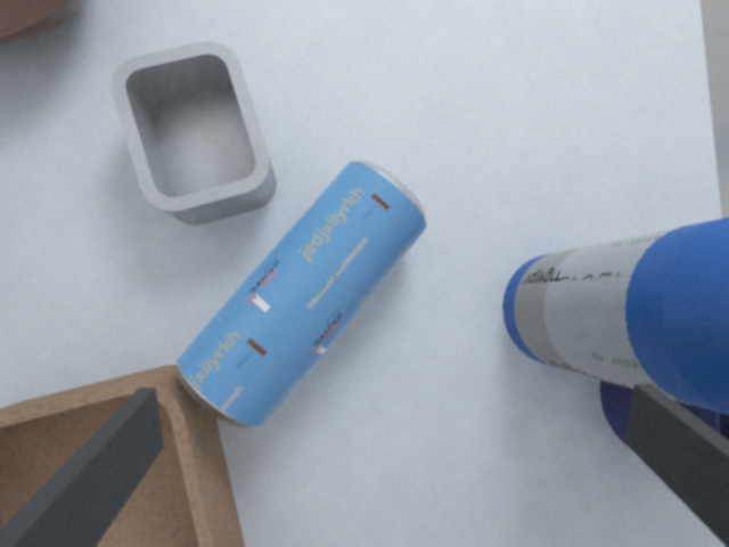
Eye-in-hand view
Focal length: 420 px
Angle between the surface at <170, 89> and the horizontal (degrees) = 90
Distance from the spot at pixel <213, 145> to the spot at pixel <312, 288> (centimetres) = 10.8
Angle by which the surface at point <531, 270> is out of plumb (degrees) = 1
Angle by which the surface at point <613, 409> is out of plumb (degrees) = 6
